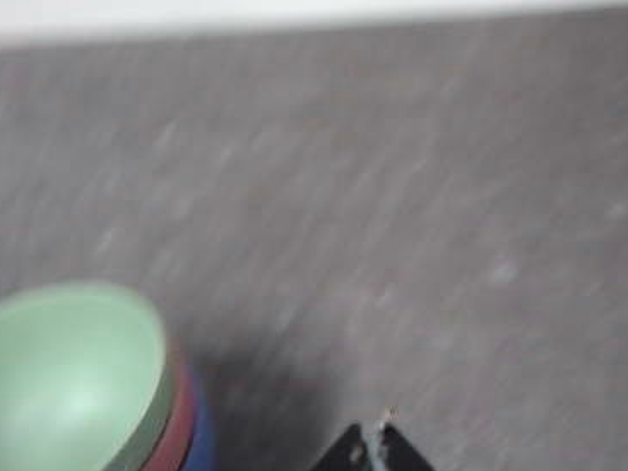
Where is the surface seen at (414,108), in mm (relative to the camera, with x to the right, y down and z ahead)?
(83, -104, 641)

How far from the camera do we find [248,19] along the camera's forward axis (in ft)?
2.788

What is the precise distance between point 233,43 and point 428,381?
50.5cm

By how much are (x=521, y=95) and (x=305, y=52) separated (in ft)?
0.793

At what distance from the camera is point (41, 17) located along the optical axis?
3.160 feet

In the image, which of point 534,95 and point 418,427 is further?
point 534,95

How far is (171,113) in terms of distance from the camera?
0.748 m

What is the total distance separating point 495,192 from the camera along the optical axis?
0.536 m

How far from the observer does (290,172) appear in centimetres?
62.4

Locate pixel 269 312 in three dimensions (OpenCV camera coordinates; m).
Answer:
(-0.030, 0.051, 0.512)

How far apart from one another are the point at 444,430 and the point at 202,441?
13.0 centimetres

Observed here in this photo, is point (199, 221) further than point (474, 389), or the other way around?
point (199, 221)

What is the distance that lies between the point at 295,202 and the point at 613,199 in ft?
0.757

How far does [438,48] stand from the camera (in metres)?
0.704

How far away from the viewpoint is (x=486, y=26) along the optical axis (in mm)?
710

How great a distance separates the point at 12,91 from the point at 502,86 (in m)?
0.540

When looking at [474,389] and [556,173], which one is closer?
[474,389]

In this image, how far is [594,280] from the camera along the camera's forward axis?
1.484ft

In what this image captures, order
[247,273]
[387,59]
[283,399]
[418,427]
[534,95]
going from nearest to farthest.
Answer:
[418,427] < [283,399] < [247,273] < [534,95] < [387,59]

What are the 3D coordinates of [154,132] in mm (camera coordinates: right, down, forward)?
(-145, -93, 729)

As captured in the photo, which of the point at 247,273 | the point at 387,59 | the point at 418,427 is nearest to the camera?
the point at 418,427

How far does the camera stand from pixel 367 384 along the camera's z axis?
445mm

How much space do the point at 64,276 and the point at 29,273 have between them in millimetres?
34
